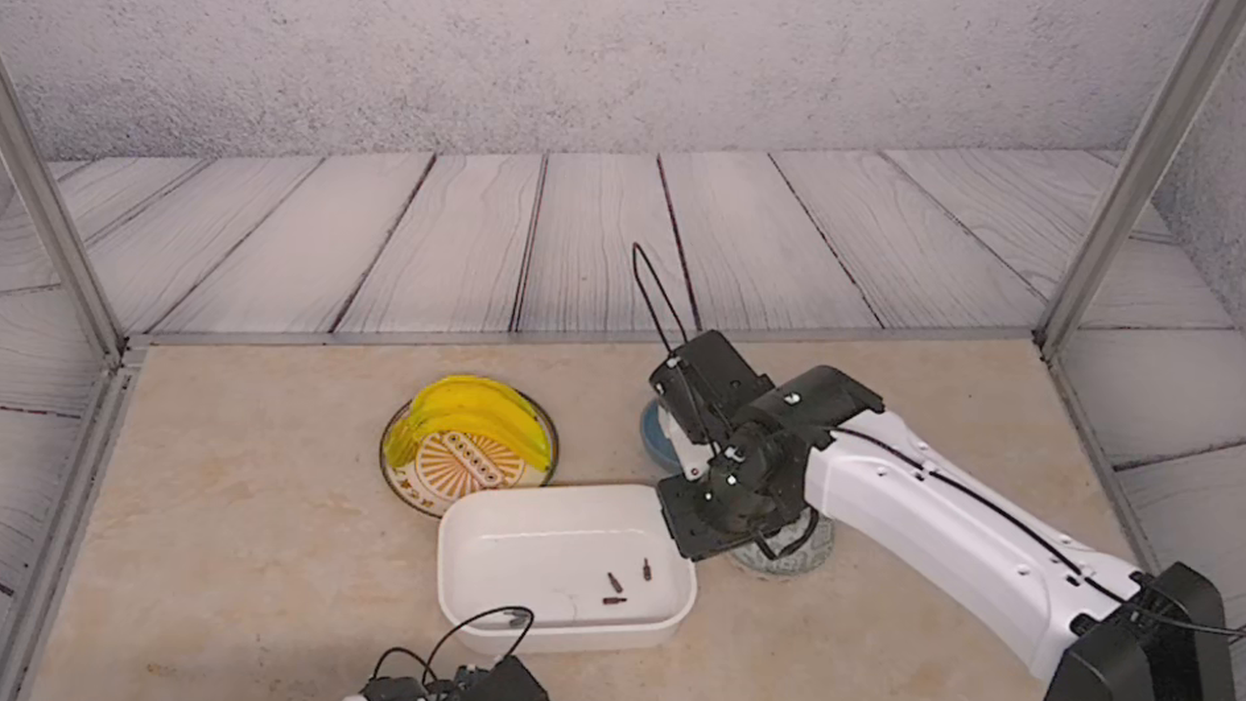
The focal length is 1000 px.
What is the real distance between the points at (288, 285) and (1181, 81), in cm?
98.1
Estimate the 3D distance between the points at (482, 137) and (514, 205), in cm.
9.1
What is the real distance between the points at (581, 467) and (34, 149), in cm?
67.4
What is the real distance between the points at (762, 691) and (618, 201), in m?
0.546
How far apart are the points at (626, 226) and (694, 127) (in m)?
0.140
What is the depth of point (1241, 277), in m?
0.950
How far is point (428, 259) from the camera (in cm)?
118.7
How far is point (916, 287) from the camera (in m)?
1.220
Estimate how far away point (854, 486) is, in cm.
58.0
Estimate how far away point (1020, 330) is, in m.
1.260
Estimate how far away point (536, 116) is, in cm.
104.7
